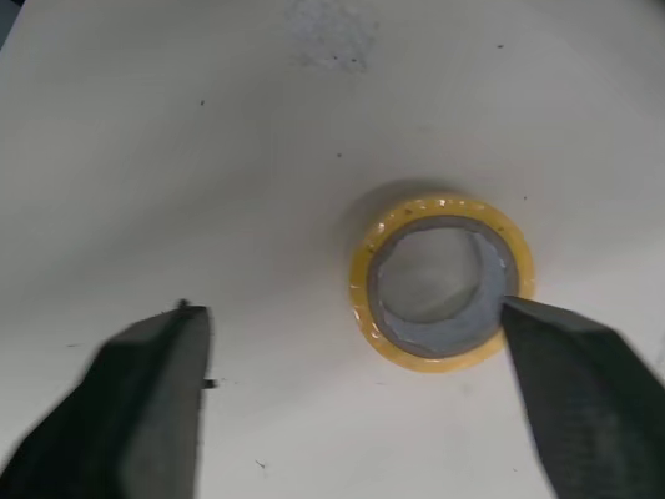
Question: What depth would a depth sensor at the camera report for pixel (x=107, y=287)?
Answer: 126 mm

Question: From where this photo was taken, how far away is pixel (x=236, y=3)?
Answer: 116 mm

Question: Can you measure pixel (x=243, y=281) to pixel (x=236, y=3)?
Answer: 67 mm

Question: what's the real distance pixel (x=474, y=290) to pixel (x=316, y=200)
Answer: 47 mm

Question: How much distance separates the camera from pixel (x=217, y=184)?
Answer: 122 mm

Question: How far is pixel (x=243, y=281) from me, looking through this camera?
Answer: 125 mm

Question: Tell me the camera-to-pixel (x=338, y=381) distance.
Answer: 128 mm

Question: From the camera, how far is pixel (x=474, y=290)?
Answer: 128 mm

